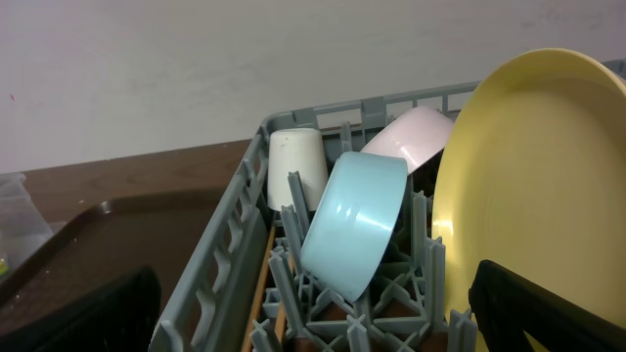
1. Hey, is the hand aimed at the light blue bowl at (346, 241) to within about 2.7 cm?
No.
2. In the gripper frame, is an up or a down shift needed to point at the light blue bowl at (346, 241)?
Down.
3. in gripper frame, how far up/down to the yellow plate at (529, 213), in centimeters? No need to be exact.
Down: 3 cm.
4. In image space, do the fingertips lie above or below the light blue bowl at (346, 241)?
Below.
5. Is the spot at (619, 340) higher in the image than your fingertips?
No.
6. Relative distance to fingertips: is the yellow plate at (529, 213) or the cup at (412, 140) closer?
The yellow plate.
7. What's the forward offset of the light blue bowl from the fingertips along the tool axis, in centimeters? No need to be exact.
10 cm.
